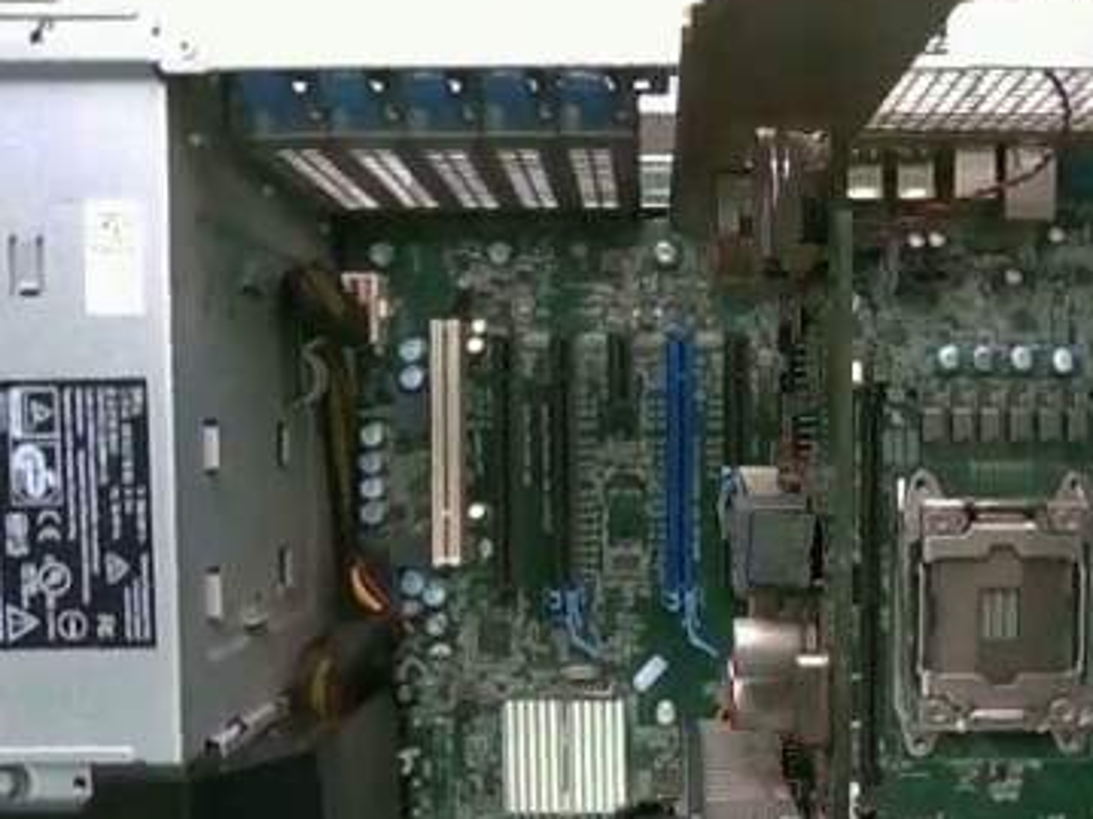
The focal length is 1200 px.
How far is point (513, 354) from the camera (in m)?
0.42
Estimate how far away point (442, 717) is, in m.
0.43
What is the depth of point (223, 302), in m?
0.32
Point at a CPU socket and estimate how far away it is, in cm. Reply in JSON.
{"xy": [997, 656], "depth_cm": 43.3}
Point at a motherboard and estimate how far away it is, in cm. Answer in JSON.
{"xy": [592, 442], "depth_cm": 42.9}
